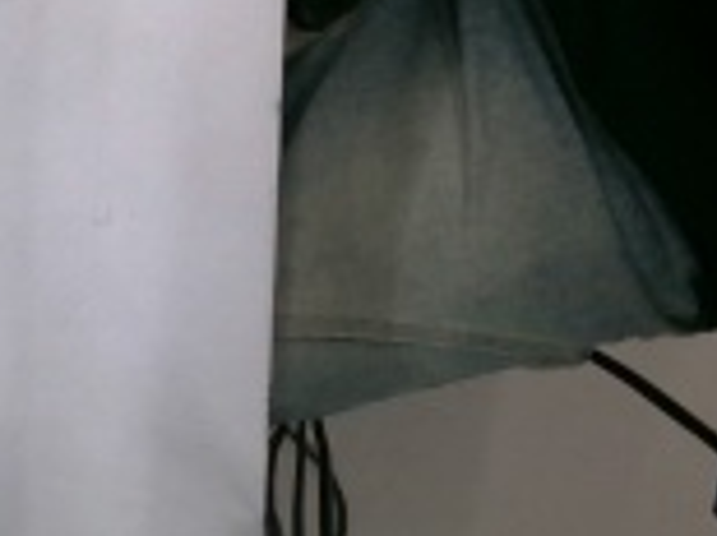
What distance is the point at x=451, y=492 from the camera at, in inches? Number only. Answer: 45.6
what's the real distance the point at x=2, y=205 to the point at x=451, y=30
(Unit: inches) Number only. Answer: 9.3
What's the z-distance of the point at x=381, y=436 from the camera, in inches? Number only. Answer: 43.8
Need depth of the point at x=423, y=85 from the camera. (Unit: inches) Number only. Answer: 18.8
I'd like the distance from the camera to the point at x=2, y=205. (Unit: inches) Number only. Answer: 13.1
So how far is the point at x=381, y=436 from the point at x=423, y=85, in inches? Number only. Answer: 27.1
Say how much deeper the point at x=599, y=404 sits than the point at x=34, y=187. (Unit: inches) Number only. Answer: 33.2
How far apart, point to point, are the point at x=451, y=492 and the point at x=34, y=187, in inches? Number only. Answer: 35.3
